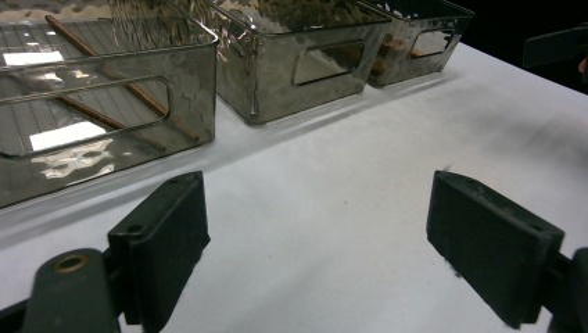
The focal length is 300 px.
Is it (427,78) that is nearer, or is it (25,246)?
(25,246)

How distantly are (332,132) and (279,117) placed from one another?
48 mm

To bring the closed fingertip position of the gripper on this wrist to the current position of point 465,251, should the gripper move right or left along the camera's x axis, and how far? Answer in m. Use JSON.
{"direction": "right", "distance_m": 0.036}

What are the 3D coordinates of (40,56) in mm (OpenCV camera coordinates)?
(-232, -101, 273)

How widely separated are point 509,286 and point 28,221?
20.8 cm

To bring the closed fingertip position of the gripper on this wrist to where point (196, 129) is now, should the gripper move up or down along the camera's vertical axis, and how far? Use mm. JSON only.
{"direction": "up", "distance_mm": 33}

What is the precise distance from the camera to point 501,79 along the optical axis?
44.1 centimetres

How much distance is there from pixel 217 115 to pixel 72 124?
0.335 feet

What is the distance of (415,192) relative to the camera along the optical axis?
0.741 feet

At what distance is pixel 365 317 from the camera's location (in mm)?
151

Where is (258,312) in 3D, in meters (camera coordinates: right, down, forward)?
(-0.017, 0.070, 0.143)

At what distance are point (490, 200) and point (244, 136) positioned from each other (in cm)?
19.0

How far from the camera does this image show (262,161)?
0.222 m

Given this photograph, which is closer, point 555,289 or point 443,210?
point 555,289

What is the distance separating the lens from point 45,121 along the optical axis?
0.687 ft

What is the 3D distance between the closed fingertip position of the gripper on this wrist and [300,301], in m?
0.071

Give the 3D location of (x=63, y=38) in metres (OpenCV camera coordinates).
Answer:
(-0.234, -0.130, 0.303)

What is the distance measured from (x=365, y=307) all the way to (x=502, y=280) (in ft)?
0.322

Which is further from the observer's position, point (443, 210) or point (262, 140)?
point (262, 140)

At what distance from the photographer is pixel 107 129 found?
21.4 centimetres

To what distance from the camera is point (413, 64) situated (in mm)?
356

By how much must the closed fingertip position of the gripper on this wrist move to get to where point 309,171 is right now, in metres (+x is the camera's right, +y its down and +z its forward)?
(0.002, -0.004, 0.110)

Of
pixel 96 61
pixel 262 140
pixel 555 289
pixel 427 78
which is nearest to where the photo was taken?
pixel 555 289

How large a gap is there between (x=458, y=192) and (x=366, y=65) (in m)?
0.246

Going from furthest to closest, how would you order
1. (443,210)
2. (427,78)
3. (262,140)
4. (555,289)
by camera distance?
(427,78), (262,140), (443,210), (555,289)

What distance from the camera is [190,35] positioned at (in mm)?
206

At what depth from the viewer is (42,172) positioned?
0.520 feet
